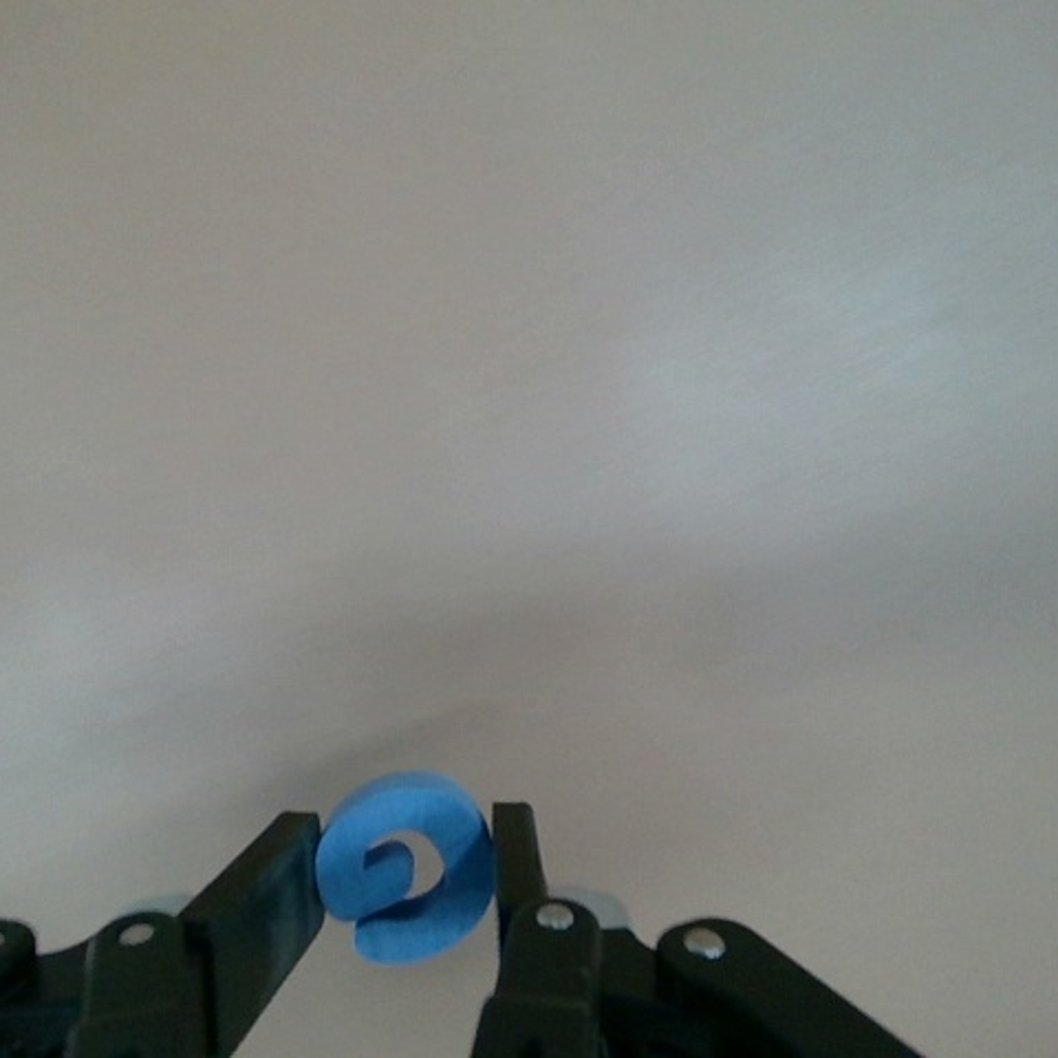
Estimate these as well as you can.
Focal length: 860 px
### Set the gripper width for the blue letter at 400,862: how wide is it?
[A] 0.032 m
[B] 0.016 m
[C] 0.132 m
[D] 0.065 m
A

